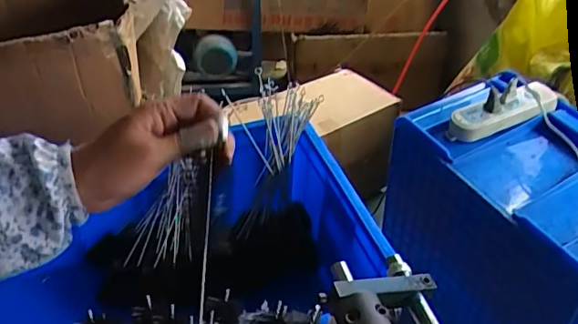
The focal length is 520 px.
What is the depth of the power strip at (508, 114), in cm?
85.9
